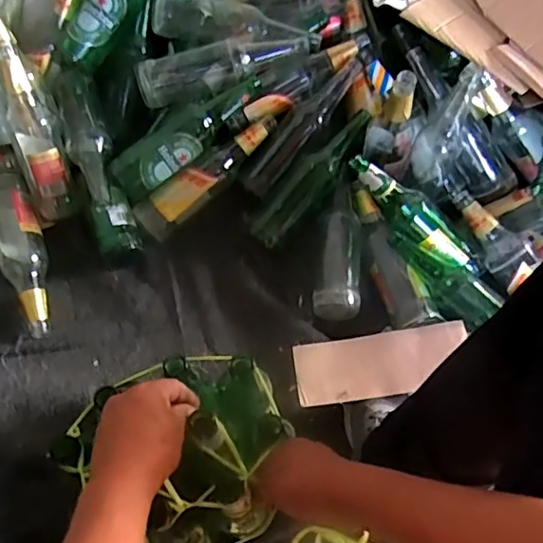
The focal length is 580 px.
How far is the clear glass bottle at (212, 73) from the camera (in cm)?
89.5
